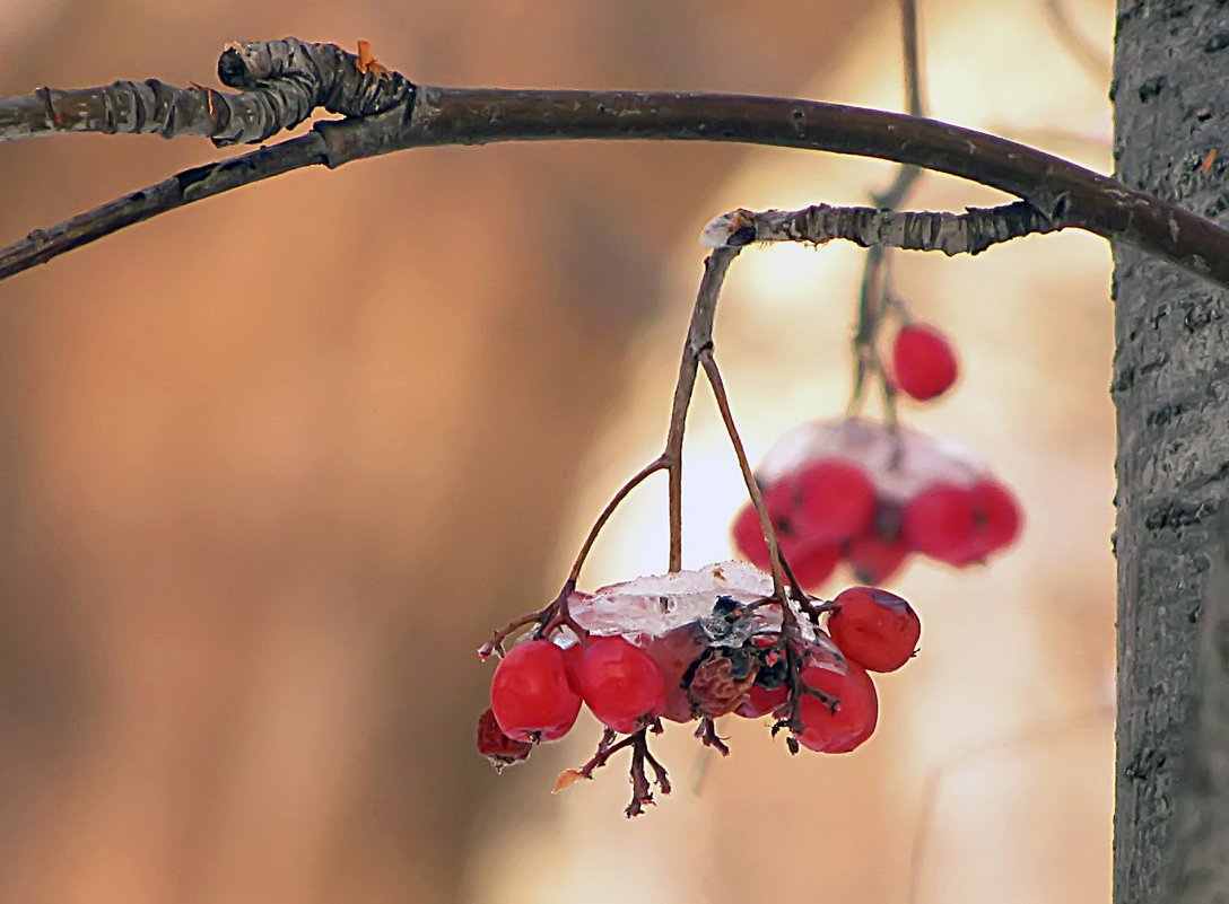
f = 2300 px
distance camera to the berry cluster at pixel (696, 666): 229 millimetres
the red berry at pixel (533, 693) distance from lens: 229 millimetres
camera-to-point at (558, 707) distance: 230 millimetres
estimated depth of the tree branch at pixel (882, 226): 209 millimetres
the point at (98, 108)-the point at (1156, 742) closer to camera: The point at (98, 108)
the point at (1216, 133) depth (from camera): 240 millimetres
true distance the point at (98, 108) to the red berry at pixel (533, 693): 83 millimetres
